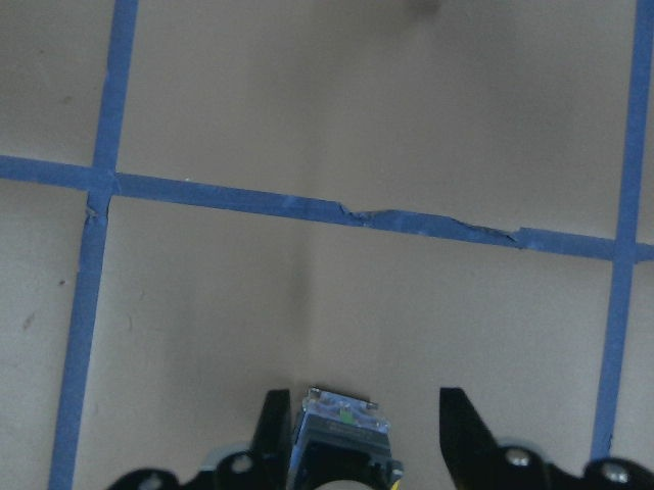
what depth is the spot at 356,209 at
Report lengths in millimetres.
212 mm.

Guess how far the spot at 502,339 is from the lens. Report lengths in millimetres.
216 mm.

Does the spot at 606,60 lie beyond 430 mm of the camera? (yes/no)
No.

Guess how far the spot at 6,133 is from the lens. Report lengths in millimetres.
203 mm.

